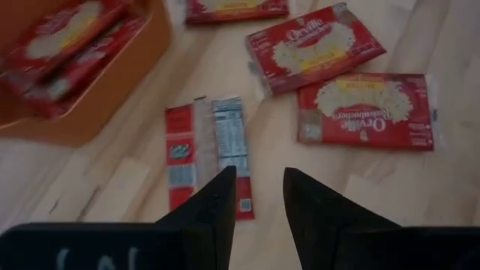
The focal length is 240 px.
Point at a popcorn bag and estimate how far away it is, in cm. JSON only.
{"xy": [304, 51], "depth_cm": 33.4}
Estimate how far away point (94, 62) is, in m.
0.296
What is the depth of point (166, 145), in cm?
30.5
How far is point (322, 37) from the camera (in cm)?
33.7
